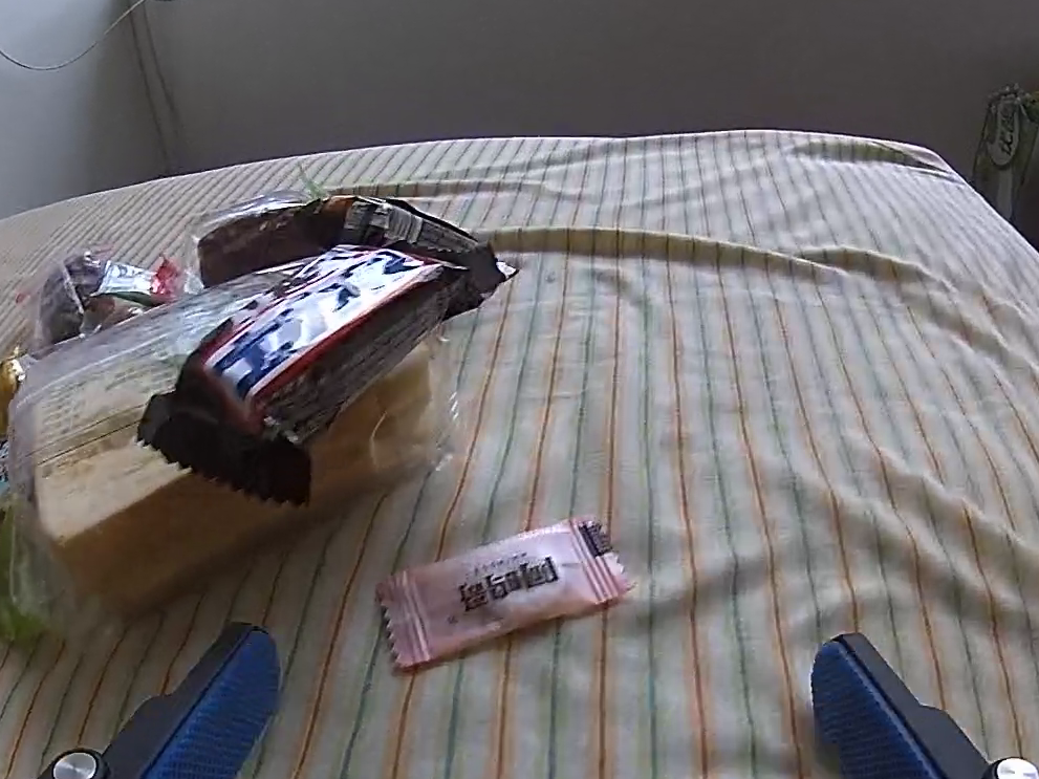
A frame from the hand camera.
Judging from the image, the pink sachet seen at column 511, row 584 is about 5.1 centimetres long.
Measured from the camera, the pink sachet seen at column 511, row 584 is 13.0 centimetres away.
